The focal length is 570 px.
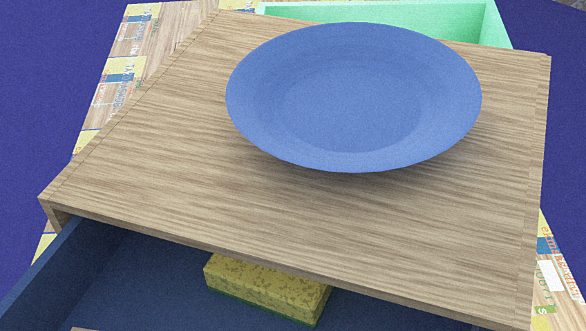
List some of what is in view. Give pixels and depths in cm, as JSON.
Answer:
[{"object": "plate", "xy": [353, 97], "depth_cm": 44.0}]

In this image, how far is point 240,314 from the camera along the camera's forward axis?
1.310 ft

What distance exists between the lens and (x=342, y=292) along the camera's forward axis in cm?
40.8

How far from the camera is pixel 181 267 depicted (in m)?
0.432

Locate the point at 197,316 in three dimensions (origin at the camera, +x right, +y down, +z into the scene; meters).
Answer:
(-0.068, 0.107, 0.400)

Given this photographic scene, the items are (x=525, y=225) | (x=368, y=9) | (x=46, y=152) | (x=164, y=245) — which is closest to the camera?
(x=525, y=225)

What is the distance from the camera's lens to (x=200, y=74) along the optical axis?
18.92 inches

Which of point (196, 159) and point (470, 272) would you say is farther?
point (196, 159)

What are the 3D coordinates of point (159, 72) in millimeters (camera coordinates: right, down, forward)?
(-115, -80, 486)

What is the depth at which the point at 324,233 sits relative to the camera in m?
0.347

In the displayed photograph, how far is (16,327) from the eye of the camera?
357mm

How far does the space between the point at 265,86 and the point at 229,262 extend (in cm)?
14.0

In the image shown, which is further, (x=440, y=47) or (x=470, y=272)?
(x=440, y=47)

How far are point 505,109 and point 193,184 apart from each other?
238mm

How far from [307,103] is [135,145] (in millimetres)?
133

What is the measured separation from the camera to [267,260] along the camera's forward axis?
13.20 inches

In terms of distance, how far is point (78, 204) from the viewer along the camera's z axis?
1.234ft

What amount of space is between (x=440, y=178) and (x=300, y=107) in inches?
4.78
